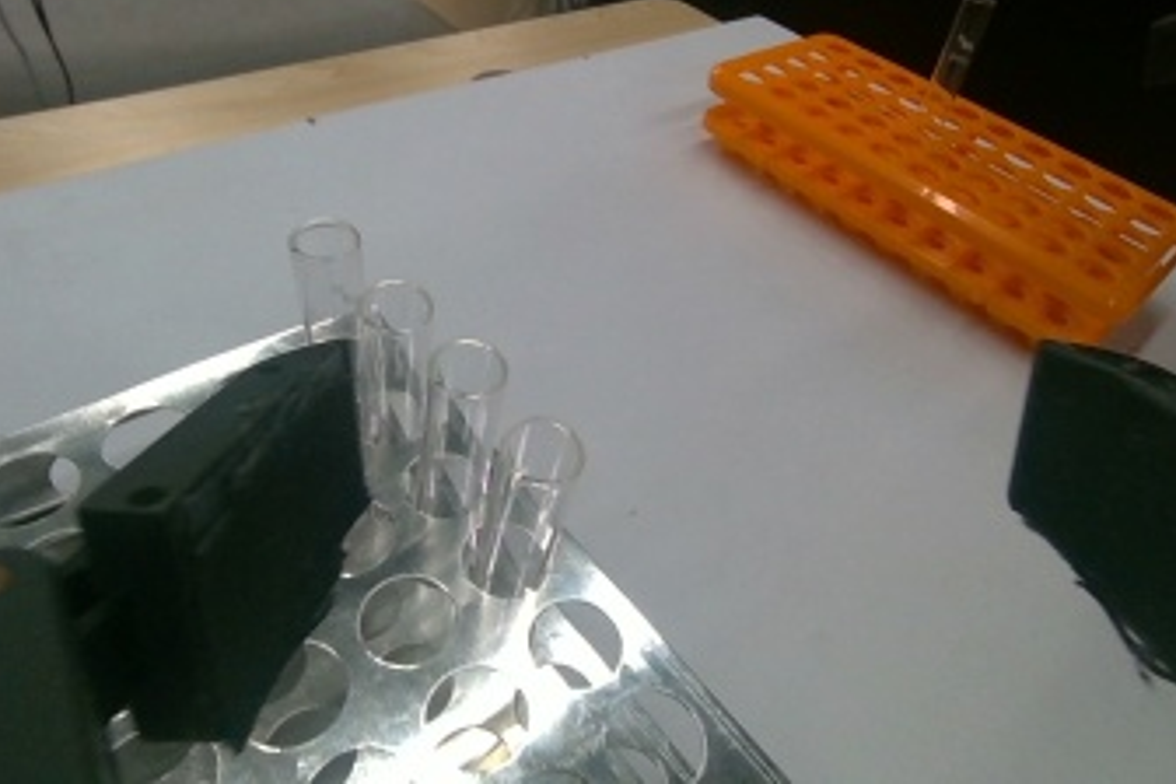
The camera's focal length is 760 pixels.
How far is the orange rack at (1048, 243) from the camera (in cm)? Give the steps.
Physical size ≈ 23.6 cm
Edges: (720, 67), (1145, 296)
Size in the image = sqrt((1145 - 720)^2 + (296 - 67)^2) = 483 px
Distance = focal length * physical size / size in the image = 760 * 23.6 / 483 = 37.1 cm
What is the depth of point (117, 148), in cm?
39.0
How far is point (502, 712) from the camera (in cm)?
13.7
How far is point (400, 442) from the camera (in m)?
0.171
